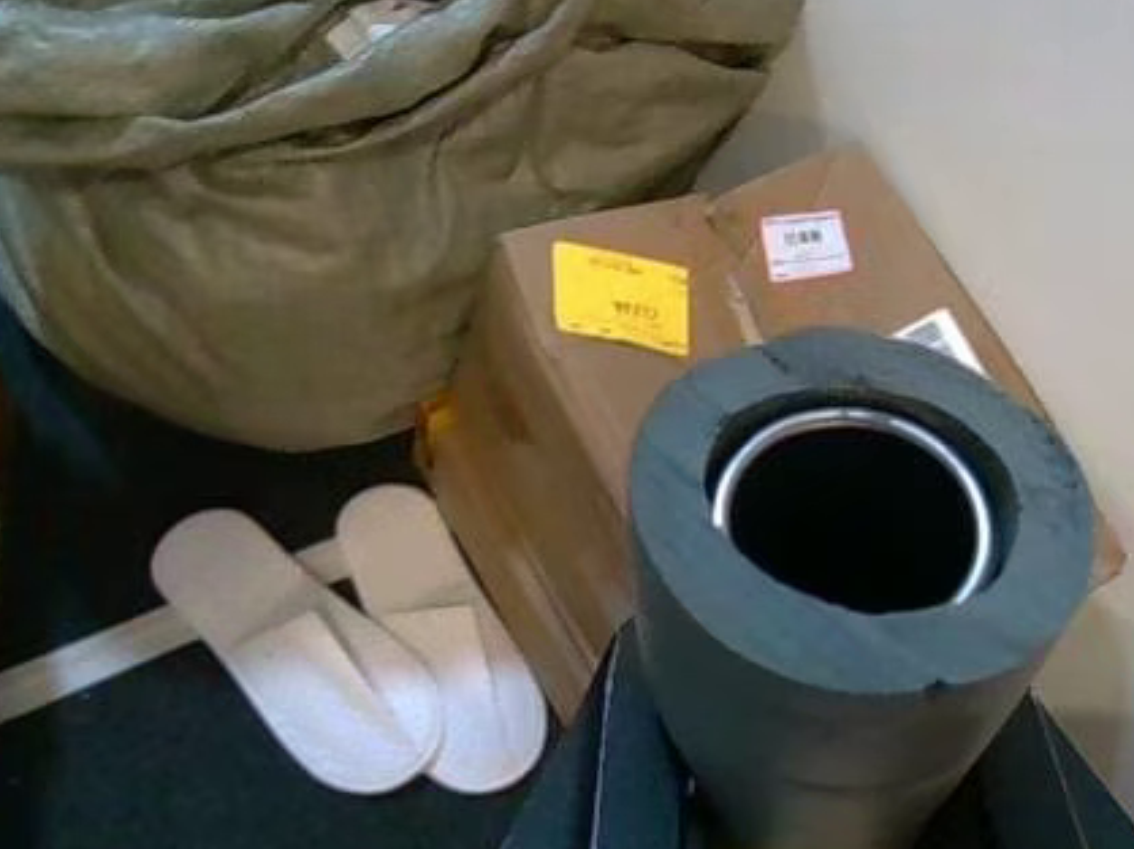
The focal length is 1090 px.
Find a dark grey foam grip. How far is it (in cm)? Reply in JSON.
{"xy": [826, 720], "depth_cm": 6.3}
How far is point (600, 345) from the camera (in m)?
0.69
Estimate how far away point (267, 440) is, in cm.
83.1
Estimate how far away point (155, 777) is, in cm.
79.2
